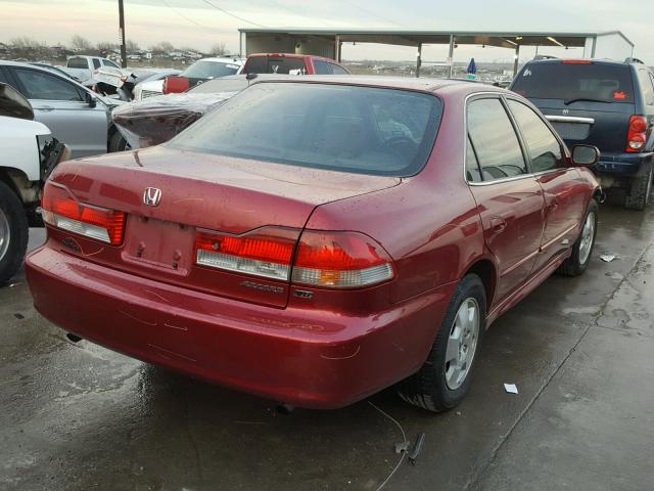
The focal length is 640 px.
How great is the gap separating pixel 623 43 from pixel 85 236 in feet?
132

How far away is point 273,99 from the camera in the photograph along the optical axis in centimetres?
361

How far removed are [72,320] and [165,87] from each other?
9682 mm

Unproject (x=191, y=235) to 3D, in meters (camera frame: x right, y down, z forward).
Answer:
(-0.53, -0.04, 2.54)

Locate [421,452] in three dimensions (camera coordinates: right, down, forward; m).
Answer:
(0.42, 0.92, 2.88)

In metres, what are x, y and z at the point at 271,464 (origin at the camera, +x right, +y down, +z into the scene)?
(-0.24, 0.93, 2.74)

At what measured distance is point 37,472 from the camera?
263 centimetres

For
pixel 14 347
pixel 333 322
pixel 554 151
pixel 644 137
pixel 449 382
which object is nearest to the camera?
pixel 333 322

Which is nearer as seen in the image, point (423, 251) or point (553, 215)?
point (423, 251)

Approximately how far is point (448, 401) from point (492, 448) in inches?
12.3

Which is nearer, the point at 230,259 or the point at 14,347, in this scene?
the point at 230,259

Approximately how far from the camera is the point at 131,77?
19.4m

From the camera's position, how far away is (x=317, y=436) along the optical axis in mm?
2988

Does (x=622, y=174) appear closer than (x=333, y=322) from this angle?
No

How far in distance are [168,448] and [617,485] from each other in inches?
76.2

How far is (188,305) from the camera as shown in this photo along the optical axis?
2.51 meters

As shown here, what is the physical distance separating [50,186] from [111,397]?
1.09 meters

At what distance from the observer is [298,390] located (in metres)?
2.39

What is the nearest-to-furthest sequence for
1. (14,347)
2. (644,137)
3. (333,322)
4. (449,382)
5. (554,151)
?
(333,322) → (449,382) → (14,347) → (554,151) → (644,137)

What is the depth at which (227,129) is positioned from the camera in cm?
346

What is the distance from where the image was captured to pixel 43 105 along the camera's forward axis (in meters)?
8.38

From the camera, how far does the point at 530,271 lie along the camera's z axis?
13.5ft

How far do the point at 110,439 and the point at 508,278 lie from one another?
7.38 ft
